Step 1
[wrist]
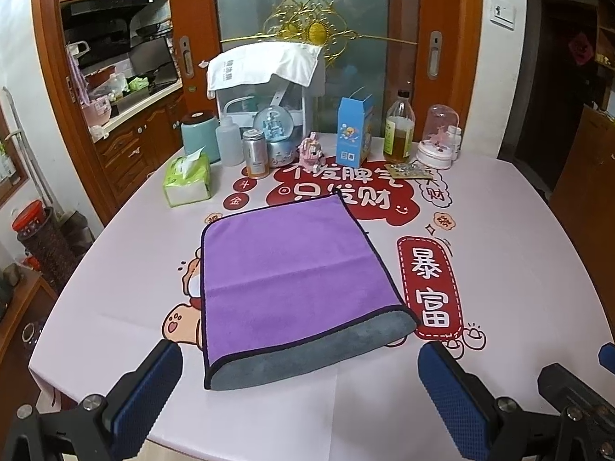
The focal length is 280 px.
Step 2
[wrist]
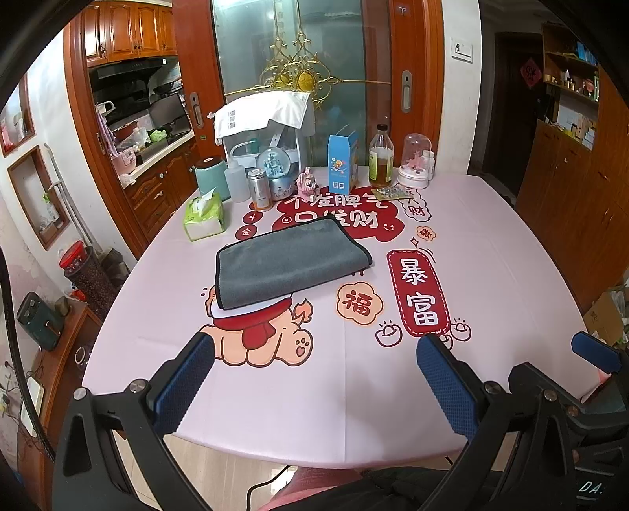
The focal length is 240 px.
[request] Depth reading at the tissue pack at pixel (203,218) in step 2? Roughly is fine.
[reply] 55 cm, roughly.
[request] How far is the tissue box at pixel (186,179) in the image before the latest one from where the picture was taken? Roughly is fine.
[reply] Close to 56 cm.
